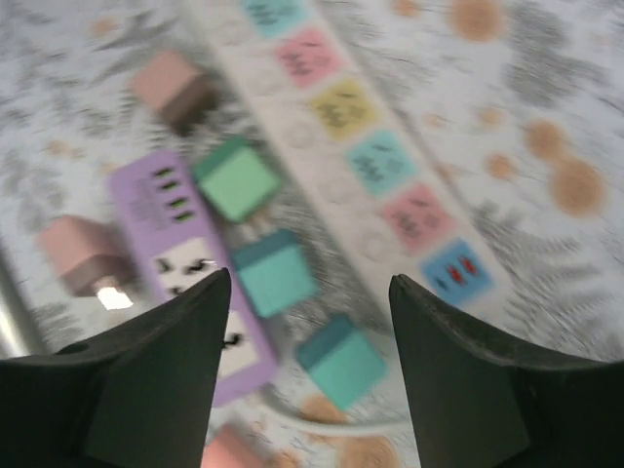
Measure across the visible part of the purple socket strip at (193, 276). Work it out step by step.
Physical span ≈ 4.8 cm
Edges: (155, 294), (228, 260)
Apparent span = √((228 - 155)² + (294 - 260)²) = 81 px
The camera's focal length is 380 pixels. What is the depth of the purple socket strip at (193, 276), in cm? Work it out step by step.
Distance = focal length · physical span / apparent span = 380 · 4.8 / 81 = 22.5 cm
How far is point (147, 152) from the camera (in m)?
0.271
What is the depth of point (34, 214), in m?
0.265
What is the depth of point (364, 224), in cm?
23.6
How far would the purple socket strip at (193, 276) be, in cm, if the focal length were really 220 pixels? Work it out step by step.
Distance = focal length · physical span / apparent span = 220 · 4.8 / 81 = 13.0 cm
